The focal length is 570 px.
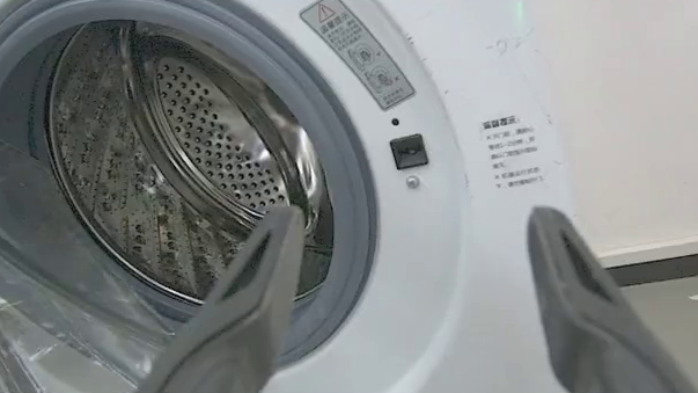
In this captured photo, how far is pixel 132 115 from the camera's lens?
791 mm

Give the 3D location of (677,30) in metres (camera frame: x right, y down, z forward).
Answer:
(0.444, -0.224, 0.728)

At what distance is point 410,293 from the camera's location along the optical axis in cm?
42.5

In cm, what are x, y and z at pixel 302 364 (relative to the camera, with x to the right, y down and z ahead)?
(-3.8, 14.1, 48.4)

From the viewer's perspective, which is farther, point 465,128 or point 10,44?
point 10,44

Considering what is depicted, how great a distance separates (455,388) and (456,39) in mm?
263

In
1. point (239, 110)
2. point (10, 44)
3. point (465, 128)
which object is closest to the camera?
point (465, 128)

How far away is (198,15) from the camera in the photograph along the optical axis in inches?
14.70

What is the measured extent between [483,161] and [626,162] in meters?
0.583

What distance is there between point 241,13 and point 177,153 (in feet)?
1.623

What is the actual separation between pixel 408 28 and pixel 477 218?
0.420ft

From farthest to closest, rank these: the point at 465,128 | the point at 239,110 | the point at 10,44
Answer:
the point at 239,110 → the point at 10,44 → the point at 465,128

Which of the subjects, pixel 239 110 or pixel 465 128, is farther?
pixel 239 110

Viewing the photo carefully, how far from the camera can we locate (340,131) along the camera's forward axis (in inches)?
15.08

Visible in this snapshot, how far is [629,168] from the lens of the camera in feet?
2.712

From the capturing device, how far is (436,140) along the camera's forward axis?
1.201 feet

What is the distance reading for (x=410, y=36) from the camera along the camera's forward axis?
0.327m

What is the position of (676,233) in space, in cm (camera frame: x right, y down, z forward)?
(51.3, 5.9, 84.8)

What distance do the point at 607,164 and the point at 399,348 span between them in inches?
21.51

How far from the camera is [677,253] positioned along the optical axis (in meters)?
0.859

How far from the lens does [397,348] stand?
0.450 metres

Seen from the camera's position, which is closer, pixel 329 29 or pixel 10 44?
pixel 329 29

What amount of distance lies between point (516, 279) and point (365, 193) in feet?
0.391
